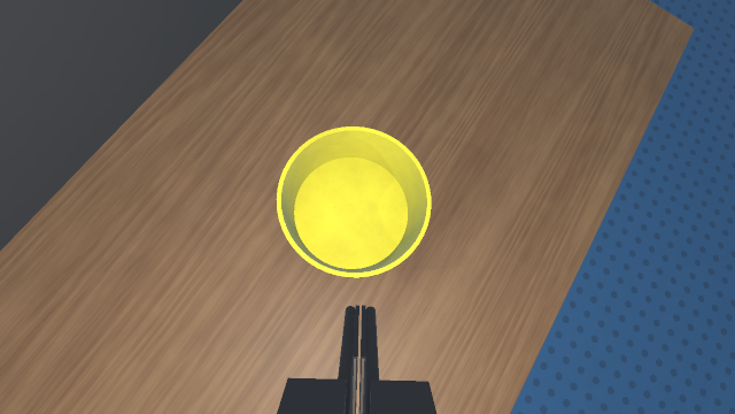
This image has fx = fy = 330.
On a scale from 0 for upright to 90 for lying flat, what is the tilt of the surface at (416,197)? 5°
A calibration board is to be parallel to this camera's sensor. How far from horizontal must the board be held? 13°
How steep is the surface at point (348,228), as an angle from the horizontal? 0°
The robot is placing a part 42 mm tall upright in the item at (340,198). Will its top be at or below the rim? yes
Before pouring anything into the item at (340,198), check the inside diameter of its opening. 145 mm
